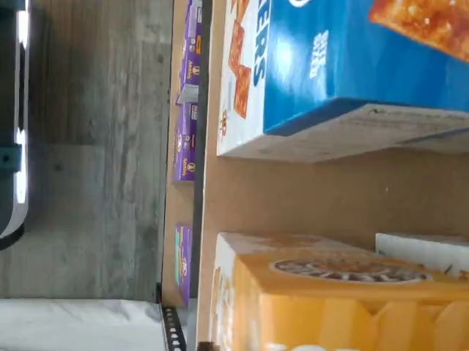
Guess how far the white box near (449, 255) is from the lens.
~10.2 in
